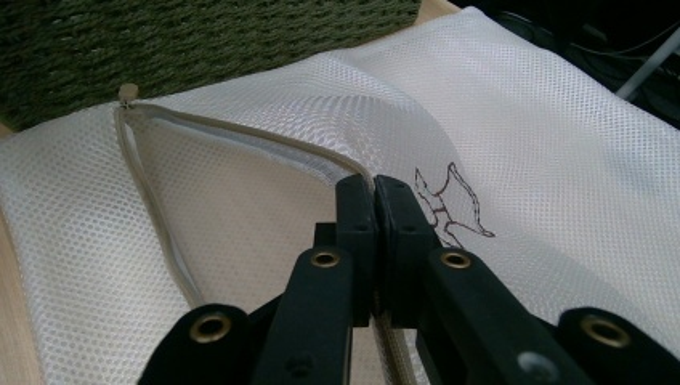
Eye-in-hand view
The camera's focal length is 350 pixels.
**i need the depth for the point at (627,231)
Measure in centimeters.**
25.6 cm

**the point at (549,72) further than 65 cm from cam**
No

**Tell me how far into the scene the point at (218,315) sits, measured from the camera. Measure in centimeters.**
6.2 cm

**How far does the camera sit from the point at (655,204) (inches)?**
10.6 in

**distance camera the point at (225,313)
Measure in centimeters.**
6.2 cm

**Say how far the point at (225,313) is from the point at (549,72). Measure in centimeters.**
37.1 cm

